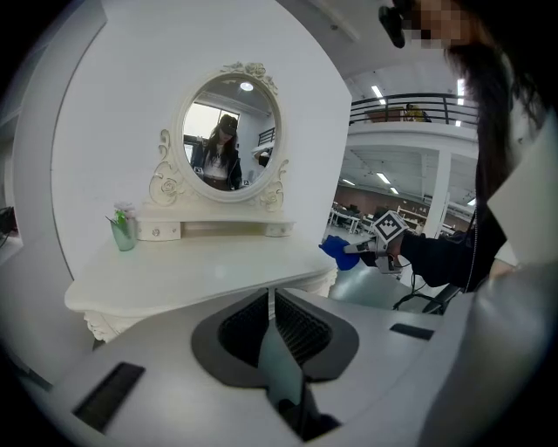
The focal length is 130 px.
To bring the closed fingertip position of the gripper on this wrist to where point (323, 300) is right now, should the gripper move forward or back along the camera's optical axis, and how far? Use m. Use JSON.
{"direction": "back", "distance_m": 0.028}

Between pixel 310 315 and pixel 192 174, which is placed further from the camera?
pixel 192 174

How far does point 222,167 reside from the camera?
563 millimetres

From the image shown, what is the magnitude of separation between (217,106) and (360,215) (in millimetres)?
5877

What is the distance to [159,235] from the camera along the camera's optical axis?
38.0cm

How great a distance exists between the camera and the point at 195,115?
1.343ft

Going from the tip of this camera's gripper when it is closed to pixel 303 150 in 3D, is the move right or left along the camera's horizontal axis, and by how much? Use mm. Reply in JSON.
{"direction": "right", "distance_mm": 160}

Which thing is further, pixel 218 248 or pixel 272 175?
pixel 272 175

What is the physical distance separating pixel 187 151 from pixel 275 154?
42.6 cm

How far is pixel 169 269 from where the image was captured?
291 millimetres

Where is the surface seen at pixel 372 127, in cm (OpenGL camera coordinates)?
(205.1, 204.7, -205.5)

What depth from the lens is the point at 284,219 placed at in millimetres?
703

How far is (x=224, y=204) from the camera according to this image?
1.963 feet

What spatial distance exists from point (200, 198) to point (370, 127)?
11.342 feet

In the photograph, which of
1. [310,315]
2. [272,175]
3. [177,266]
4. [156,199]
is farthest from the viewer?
[272,175]

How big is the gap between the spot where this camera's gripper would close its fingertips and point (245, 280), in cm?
26.5

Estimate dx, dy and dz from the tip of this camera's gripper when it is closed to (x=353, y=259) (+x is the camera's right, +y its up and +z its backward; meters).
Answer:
(0.237, -0.063, -0.265)

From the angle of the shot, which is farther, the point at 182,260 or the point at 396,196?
the point at 396,196

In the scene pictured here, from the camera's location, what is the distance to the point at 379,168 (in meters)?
3.46

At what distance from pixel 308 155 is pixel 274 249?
2.027 feet

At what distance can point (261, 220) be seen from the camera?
602 mm

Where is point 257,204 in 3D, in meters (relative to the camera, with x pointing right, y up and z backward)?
(-0.101, 0.099, -0.699)

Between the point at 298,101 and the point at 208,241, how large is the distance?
2.881 ft

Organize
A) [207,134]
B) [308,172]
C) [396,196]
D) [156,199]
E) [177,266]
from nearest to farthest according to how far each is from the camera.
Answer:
[177,266], [156,199], [207,134], [308,172], [396,196]

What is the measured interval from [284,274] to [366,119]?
12.912ft

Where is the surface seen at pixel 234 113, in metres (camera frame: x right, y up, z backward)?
(-0.199, 0.520, -0.498)

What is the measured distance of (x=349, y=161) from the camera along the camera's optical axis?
3.77 metres
